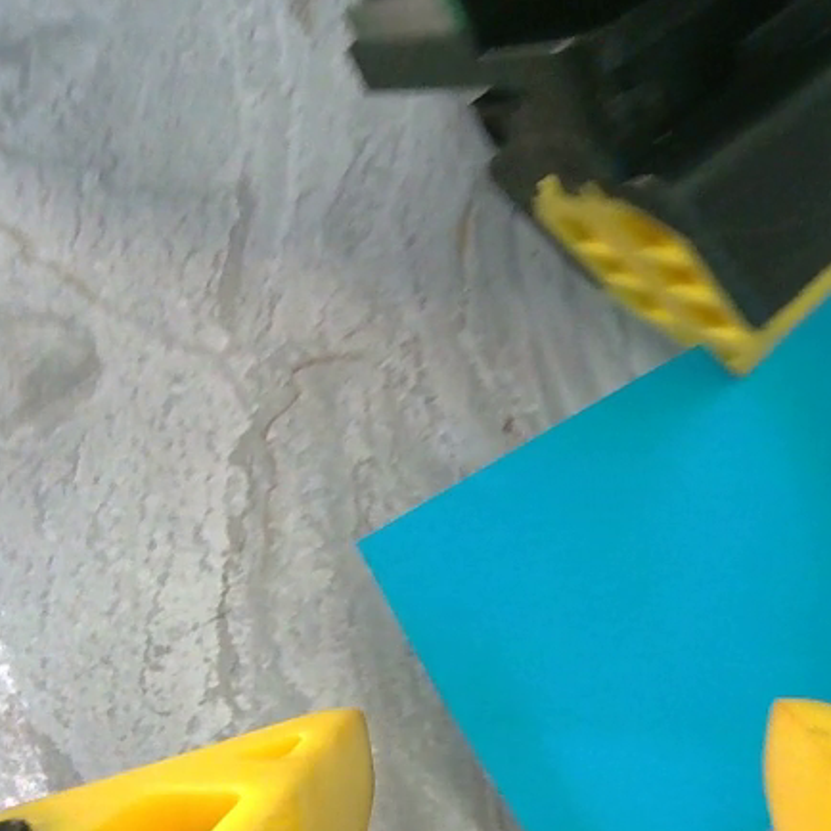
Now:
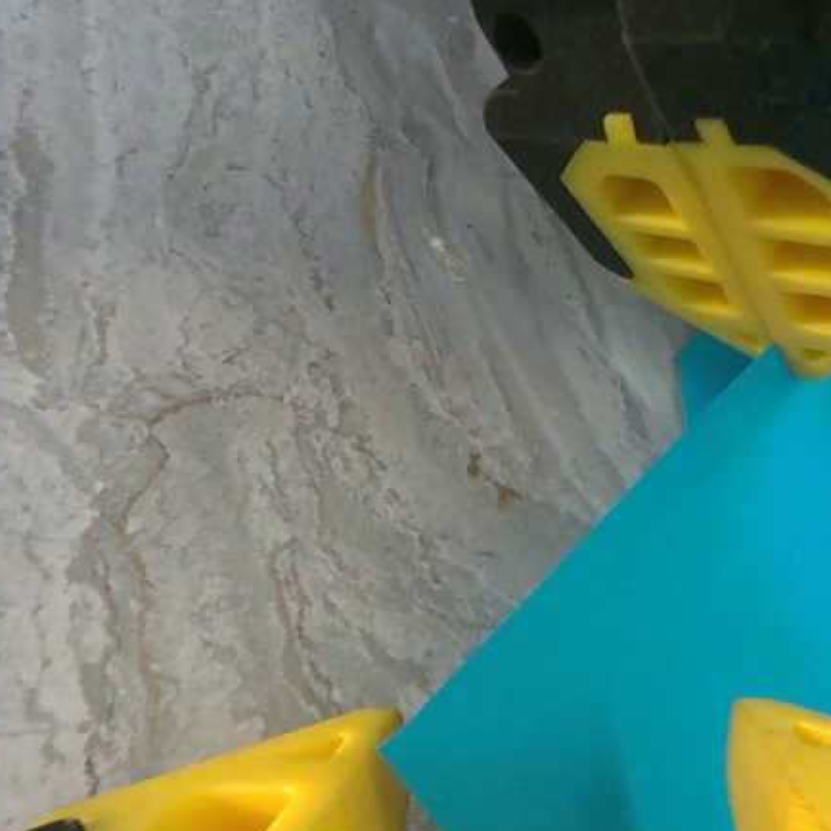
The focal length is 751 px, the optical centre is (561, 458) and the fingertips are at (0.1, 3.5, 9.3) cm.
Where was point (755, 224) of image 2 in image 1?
[641, 253]
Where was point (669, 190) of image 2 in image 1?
[593, 227]
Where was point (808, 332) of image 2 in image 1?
[708, 332]
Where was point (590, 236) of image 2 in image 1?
[568, 259]
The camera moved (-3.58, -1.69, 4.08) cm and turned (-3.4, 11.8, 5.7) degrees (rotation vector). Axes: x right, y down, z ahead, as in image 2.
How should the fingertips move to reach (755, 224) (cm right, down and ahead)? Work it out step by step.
In image 1: (641, 253)
Lens distortion: small
Corrected for the turn = (641, 253) rotated by (3.4, -11.8, -5.7) degrees = (463, 204)
Disparity in x = 463 - 755 = -292 px
Pixels from centre = 463 - 561 = -98 px
Depth = (focal length × move right - pixels from centre × move ahead) / disparity = (751 × (-3.58) - (-98) × 4.08) / (-292) = (-2688.58 - (-399.84)) / (-292) = -2288.74 / (-292) = 7.8 cm
Right of the camera = (x - centre x) × depth / focal length = (755 - 561) × 7.8 / 751 = 2.0 cm
Down from the camera = (y - centre y) × depth / focal length = (224 - 458) × 7.8 / 751 = -2.4 cm
From the fingertips = (right, down, depth) - fingertips = (2.0, -2.4, 7.8) - (0.1, 3.5, 9.3) = (1.9, -5.9, -1.5) cm
Would closing now pinch that exact spot? no
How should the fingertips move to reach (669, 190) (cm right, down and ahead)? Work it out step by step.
In image 1: (593, 227)
Lens distortion: small
Corrected for the turn = (593, 227) rotated by (3.4, -11.8, -5.7) degrees = (410, 179)
Disparity in x = 410 - 669 = -259 px
Pixels from centre = 410 - 561 = -151 px
Depth = (focal length × move right - pixels from centre × move ahead) / disparity = (751 × (-3.58) - (-151) × 4.08) / (-259) = (-2688.58 - (-616.08)) / (-259) = -2072.5 / (-259) = 8.0 cm
Right of the camera = (x - centre x) × depth / focal length = (669 - 561) × 8.0 / 751 = 1.2 cm
Down from the camera = (y - centre y) × depth / focal length = (190 - 458) × 8.0 / 751 = -2.9 cm
From the fingertips = (right, down, depth) - fingertips = (1.2, -2.9, 8.0) - (0.1, 3.5, 9.3) = (1.1, -6.4, -1.3) cm
Would closing now pinch that exact spot? no
